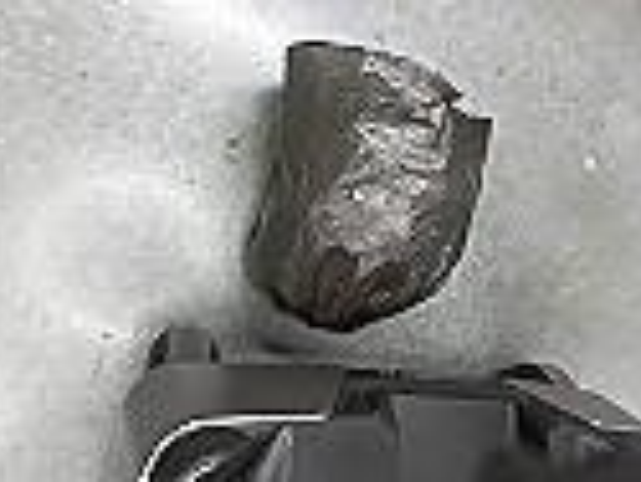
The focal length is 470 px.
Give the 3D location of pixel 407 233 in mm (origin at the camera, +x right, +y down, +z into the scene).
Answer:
(102, -9, 534)

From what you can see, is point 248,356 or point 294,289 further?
point 248,356

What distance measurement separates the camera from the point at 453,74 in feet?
2.587

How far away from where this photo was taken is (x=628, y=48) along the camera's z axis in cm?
93.4

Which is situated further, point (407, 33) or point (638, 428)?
point (407, 33)

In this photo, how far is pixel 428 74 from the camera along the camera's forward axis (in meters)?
0.524

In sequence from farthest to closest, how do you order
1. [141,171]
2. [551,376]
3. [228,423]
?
1. [551,376]
2. [141,171]
3. [228,423]

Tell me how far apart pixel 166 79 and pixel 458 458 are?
1.992ft

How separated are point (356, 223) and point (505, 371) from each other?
0.483 m

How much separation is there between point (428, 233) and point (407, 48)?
1.222 feet

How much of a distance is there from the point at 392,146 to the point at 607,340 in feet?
2.475

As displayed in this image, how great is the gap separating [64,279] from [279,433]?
1.947 feet

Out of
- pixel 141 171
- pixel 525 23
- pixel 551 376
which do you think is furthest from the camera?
pixel 525 23

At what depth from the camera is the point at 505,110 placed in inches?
32.77

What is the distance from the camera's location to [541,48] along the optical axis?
2.812 ft

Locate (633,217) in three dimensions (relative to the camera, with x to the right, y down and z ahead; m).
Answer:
(0.677, -0.050, 0.961)

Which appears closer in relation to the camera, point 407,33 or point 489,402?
point 489,402

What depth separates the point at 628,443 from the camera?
51.5 cm

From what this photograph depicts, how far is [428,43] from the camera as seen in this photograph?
769mm

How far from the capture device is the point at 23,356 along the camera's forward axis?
2.048 ft

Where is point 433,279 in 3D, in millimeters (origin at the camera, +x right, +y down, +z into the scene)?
(143, 49, 581)

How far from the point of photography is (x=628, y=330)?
96.8cm

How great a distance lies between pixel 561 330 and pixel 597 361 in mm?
130
